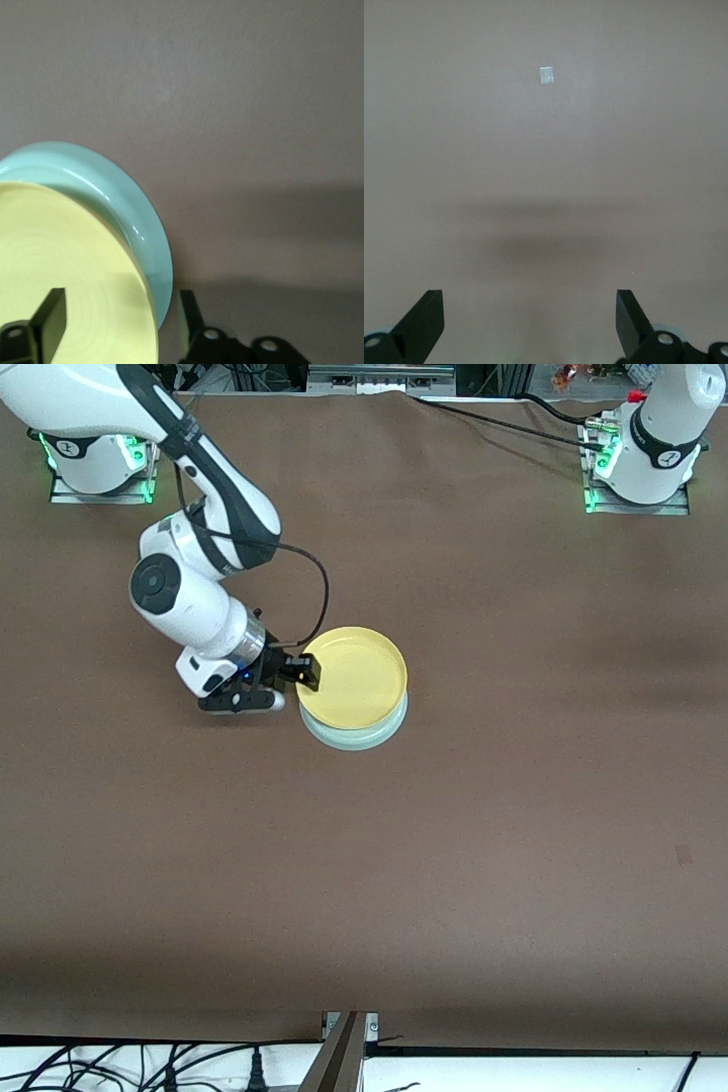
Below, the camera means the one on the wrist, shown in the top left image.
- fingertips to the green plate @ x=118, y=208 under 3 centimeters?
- no
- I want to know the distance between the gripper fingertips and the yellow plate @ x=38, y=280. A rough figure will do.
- 4 inches
